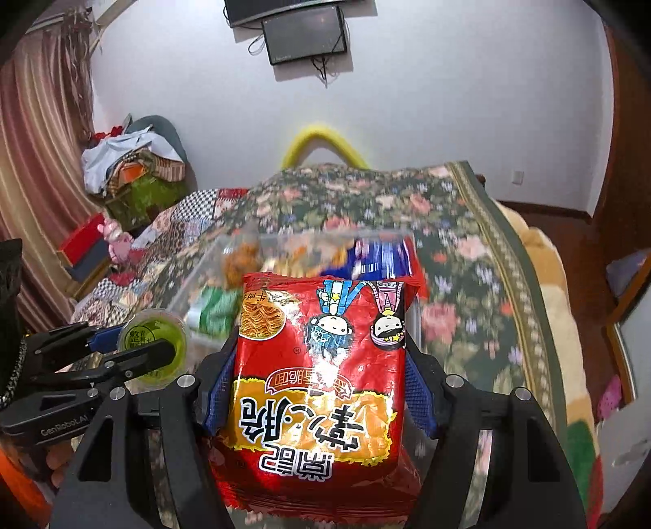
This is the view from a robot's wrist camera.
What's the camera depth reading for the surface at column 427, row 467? 140 mm
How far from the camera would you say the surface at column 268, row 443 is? 73 mm
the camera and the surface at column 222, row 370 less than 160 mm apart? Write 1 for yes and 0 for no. 1
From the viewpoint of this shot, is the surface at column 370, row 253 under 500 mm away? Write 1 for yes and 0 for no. 1
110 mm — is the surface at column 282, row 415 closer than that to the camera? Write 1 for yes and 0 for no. 1
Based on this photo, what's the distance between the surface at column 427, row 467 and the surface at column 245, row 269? 267 mm
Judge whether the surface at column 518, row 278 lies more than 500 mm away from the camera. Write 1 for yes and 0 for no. 0
